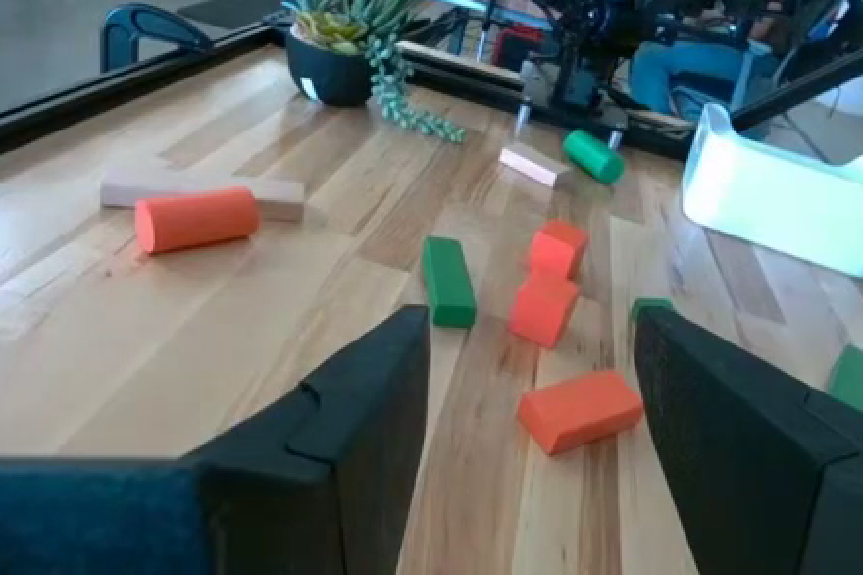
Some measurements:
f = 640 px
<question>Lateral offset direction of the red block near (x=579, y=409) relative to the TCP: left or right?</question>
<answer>right</answer>
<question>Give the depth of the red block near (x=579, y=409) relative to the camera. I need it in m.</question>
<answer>0.311 meters</answer>
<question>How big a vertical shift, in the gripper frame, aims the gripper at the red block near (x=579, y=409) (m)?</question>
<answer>down 0.134 meters</answer>
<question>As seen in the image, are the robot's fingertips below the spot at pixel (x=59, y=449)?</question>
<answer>no</answer>
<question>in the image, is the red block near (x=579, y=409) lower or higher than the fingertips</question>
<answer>lower</answer>
